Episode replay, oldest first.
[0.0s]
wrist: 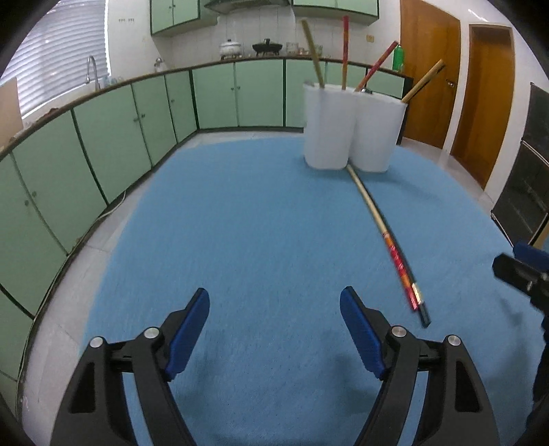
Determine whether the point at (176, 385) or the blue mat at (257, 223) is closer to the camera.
point at (176, 385)
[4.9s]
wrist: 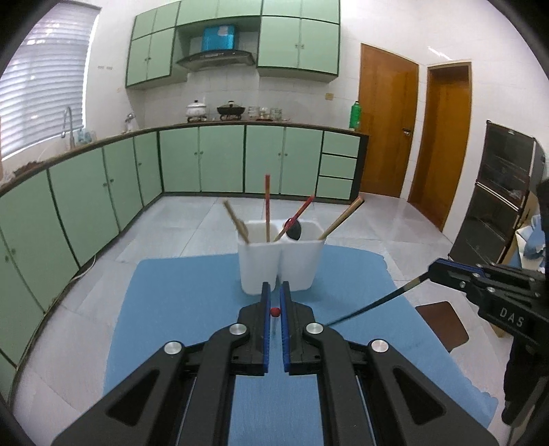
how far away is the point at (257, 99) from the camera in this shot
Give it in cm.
202.8
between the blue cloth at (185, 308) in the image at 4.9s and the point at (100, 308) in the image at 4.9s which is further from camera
point at (100, 308) in the image at 4.9s
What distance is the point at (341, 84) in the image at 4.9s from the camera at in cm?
188.2
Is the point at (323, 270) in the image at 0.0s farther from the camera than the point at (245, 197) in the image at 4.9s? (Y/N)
N.
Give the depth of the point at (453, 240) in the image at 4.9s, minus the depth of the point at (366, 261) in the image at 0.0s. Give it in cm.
139.8
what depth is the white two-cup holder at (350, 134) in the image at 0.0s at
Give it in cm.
25.3
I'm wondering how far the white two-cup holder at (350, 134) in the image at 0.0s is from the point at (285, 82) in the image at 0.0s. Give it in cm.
174.1
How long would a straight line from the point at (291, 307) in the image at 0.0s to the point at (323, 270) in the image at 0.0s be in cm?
4.4
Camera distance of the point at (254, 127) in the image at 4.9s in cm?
173.9
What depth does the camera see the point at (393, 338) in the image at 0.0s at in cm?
6.6
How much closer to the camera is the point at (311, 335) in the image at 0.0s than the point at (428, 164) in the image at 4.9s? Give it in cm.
196.9
